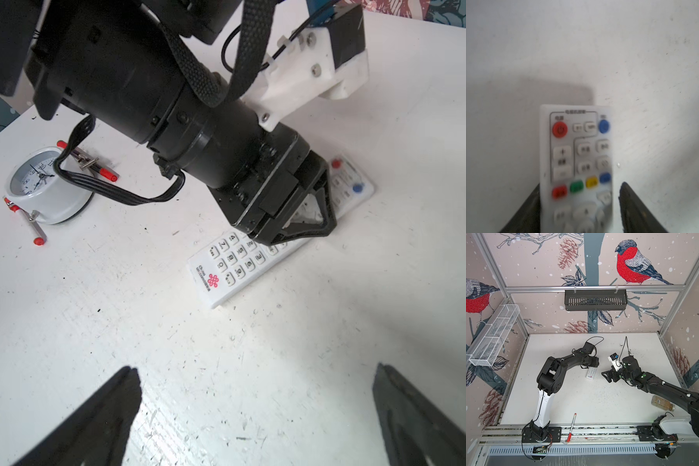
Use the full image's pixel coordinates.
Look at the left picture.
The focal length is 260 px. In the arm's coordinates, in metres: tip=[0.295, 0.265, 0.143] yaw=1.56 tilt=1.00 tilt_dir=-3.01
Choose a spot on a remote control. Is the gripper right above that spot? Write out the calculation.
Remote control: at (237, 261)
Going straight down, the gripper lands at: (290, 383)
Error right in the picture ~ -0.043 m
Error up in the picture ~ 0.096 m
Picture right, in the arm's axes = (cos(yaw), sin(yaw)) = (cos(1.56), sin(1.56)) = (0.011, 1.000)
Picture up, in the arm's axes = (-sin(yaw), cos(yaw)) = (-1.000, 0.011)
Move = error right * picture right + error up * picture up = -0.043 * (0.011, 1.000) + 0.096 * (-1.000, 0.011) = (-0.096, -0.042) m
Goal = tip + move = (0.295, 0.265) + (-0.096, -0.042) = (0.199, 0.223) m
Length of the move = sqrt((-0.096)**2 + (-0.042)**2) = 0.105 m
Lined up (within 0.02 m)? 0.105 >= 0.02, so no
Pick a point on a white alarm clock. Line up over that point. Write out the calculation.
White alarm clock: at (47, 189)
Going straight down, the gripper lands at: (290, 383)
Error right in the picture ~ -0.257 m
Error up in the picture ~ 0.180 m
Picture right, in the arm's axes = (cos(yaw), sin(yaw)) = (cos(1.56), sin(1.56)) = (0.011, 1.000)
Picture up, in the arm's axes = (-sin(yaw), cos(yaw)) = (-1.000, 0.011)
Move = error right * picture right + error up * picture up = -0.257 * (0.011, 1.000) + 0.180 * (-1.000, 0.011) = (-0.183, -0.255) m
Goal = tip + move = (0.295, 0.265) + (-0.183, -0.255) = (0.112, 0.010) m
Length of the move = sqrt((-0.183)**2 + (-0.255)**2) = 0.314 m
Already lined up (within 0.02 m)? 0.314 >= 0.02, so no
